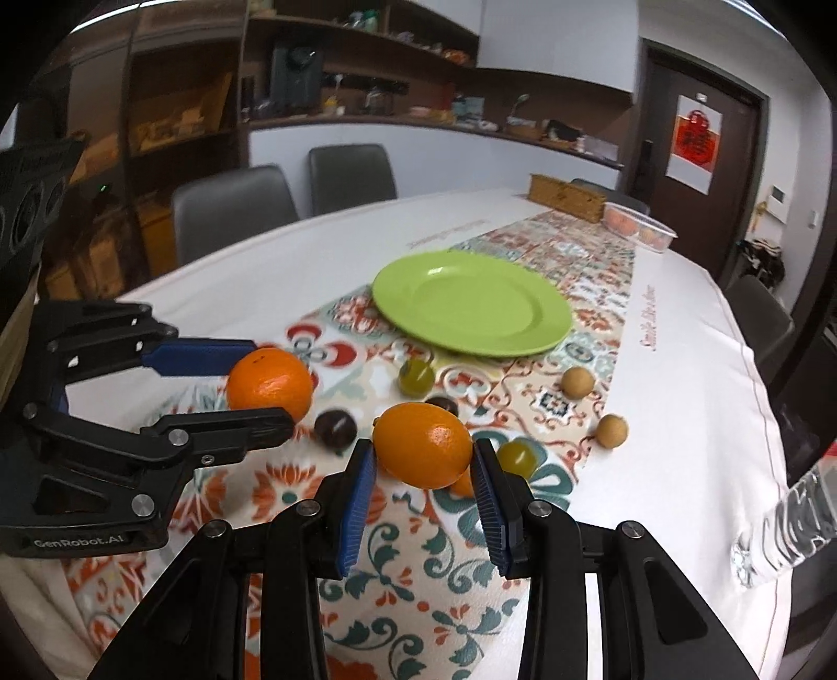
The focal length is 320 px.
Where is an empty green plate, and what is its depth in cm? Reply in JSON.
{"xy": [471, 306], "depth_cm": 34.5}
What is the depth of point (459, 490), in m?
0.176
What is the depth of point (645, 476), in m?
0.195
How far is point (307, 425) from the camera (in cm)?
21.4
